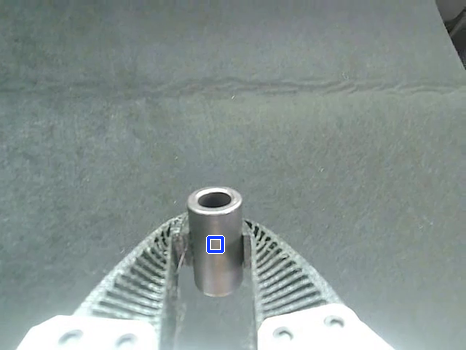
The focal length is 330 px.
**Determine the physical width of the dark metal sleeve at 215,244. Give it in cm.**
2.0

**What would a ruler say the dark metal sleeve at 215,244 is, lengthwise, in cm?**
4.1

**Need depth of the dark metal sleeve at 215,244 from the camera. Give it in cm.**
11.3

